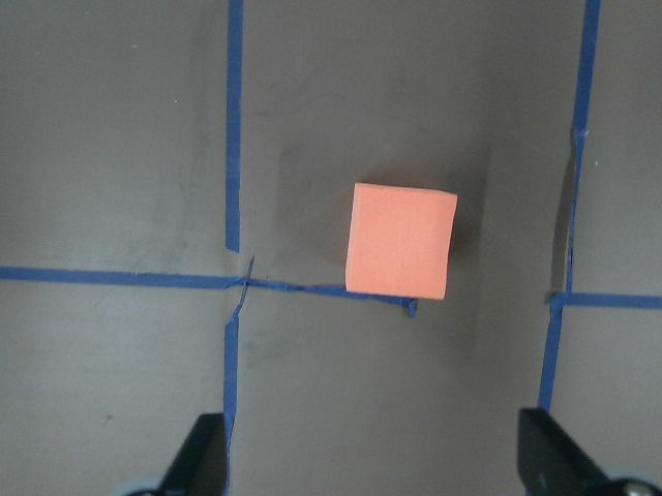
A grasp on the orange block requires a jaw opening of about 2.3 in.
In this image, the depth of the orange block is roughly 11.1 in.
